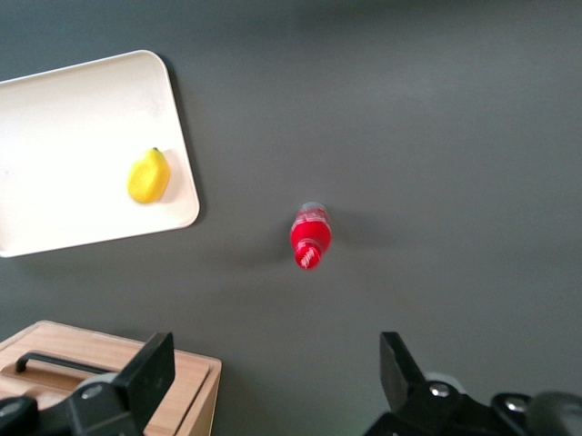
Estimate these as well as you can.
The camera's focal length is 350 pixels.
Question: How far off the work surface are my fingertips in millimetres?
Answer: 381 mm

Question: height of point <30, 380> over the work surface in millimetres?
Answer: 101 mm

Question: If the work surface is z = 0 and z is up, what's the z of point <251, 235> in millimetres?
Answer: 0 mm

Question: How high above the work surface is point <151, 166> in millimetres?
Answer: 39 mm

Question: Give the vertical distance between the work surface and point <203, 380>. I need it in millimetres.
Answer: 28 mm

